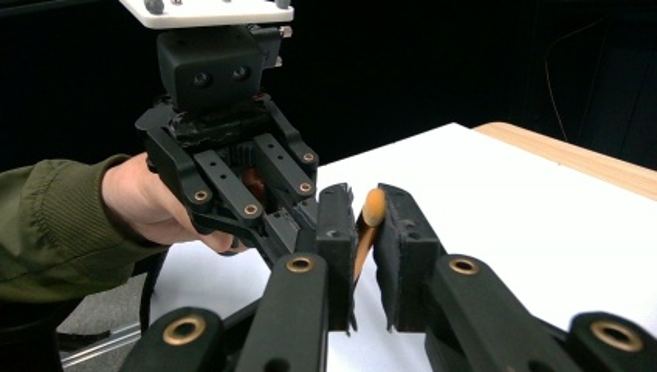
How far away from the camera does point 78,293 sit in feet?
0.90

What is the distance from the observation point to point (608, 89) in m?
1.14

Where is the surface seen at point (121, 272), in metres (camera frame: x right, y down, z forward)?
(-0.166, 0.070, 0.270)

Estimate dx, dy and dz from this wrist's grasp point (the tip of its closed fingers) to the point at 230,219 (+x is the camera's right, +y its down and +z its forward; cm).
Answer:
(-5.0, 0.8, 3.1)

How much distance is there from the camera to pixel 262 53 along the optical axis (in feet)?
0.57

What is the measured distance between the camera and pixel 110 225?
23.3 cm

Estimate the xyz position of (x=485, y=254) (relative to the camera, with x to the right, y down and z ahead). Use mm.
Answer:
(150, 66, 319)

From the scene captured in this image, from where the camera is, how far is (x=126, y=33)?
71.6cm

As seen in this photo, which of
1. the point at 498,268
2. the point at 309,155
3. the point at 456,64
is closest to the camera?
the point at 309,155

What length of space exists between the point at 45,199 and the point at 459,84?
113.9cm

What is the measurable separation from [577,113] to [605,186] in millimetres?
1099

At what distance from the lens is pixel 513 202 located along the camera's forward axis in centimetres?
37.8

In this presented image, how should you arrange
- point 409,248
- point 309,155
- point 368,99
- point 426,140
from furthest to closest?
point 368,99 → point 426,140 → point 309,155 → point 409,248

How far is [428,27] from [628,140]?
2.680ft

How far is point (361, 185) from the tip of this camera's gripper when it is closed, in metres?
0.36

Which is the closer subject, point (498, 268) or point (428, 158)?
point (498, 268)

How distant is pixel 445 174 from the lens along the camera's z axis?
0.45 metres

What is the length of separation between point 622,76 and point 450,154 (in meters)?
1.03

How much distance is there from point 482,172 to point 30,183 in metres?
0.46

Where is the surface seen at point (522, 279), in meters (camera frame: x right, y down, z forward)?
(0.167, 0.080, 0.286)

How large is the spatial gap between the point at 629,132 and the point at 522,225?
1167mm

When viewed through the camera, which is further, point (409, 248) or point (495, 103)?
point (495, 103)

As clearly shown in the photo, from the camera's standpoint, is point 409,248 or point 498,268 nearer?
point 409,248

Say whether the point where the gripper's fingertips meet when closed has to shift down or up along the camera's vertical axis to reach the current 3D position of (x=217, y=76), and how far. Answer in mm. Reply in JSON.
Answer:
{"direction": "up", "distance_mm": 61}

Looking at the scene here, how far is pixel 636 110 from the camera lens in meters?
1.10

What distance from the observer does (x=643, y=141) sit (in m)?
1.11

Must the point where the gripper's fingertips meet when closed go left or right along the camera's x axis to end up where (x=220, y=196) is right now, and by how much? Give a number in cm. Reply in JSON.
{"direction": "left", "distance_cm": 5.6}
